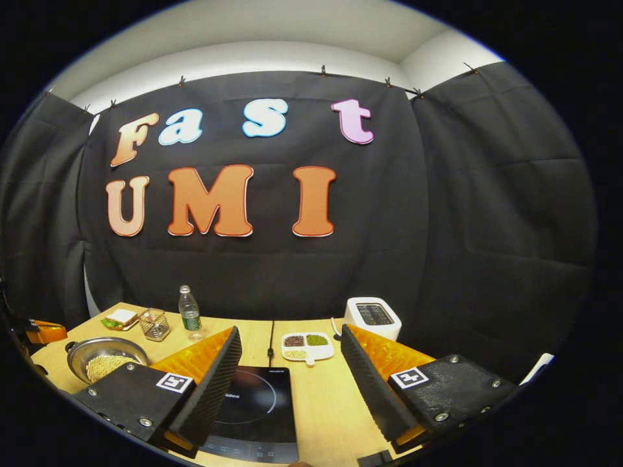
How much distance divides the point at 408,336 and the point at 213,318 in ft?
3.071

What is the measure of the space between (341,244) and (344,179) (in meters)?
0.289

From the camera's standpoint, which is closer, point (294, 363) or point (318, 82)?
point (294, 363)

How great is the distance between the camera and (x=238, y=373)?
363 mm

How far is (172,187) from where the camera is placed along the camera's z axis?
0.693 meters

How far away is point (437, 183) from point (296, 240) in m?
0.708

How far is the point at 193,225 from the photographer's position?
2.379ft

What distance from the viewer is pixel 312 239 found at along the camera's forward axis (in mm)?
793

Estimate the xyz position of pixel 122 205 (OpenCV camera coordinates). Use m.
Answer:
(-0.841, -0.152, 0.645)

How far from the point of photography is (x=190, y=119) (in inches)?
26.69

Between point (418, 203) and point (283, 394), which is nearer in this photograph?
point (283, 394)

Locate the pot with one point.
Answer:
[102, 360]

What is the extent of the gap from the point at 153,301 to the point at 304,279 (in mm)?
714

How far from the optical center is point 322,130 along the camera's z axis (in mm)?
767

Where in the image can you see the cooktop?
(252,405)

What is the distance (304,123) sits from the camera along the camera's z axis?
756 mm

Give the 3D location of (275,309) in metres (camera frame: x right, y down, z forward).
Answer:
(-0.141, 0.354, 0.793)

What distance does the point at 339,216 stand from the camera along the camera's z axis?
801 millimetres

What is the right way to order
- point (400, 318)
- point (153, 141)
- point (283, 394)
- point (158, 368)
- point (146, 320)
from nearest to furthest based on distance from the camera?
point (158, 368) < point (283, 394) < point (146, 320) < point (153, 141) < point (400, 318)
